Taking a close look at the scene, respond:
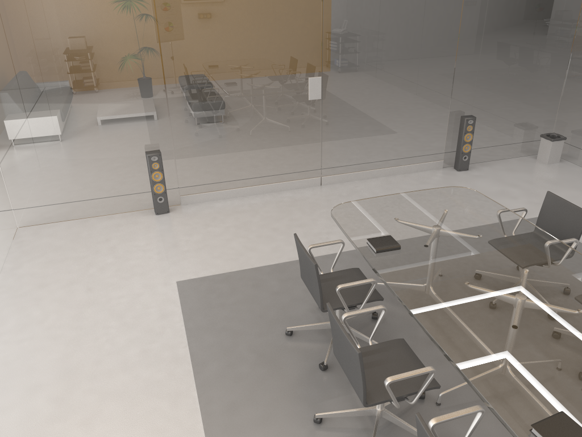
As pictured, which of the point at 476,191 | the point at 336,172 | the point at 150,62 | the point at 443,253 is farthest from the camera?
the point at 336,172

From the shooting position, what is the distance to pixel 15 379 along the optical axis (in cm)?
339

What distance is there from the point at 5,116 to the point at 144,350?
286 cm

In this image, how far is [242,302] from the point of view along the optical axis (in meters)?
4.11

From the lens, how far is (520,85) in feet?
21.3

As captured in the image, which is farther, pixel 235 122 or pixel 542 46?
pixel 542 46

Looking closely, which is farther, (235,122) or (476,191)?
(235,122)

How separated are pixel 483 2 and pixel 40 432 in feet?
19.7

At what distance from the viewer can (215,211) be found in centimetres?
564

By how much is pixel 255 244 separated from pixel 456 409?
249 cm

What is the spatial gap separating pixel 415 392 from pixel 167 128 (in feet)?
12.6

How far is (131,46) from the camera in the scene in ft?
16.2

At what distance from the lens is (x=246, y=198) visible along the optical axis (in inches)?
233

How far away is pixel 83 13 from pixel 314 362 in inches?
149

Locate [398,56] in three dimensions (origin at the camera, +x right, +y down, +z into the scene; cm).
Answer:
(124, -187, 580)

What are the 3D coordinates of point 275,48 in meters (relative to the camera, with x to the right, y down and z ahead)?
(-0.16, -1.81, 5.35)

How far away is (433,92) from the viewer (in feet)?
20.1

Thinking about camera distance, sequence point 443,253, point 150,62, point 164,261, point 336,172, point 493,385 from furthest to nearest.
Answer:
point 336,172 > point 150,62 > point 164,261 > point 443,253 > point 493,385

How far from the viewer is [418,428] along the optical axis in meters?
2.09

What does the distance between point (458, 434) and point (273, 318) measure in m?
1.56

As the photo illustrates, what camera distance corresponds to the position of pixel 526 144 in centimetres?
693

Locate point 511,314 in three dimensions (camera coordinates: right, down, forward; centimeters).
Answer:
(121, 53, 277)

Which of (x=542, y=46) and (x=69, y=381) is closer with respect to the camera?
(x=69, y=381)
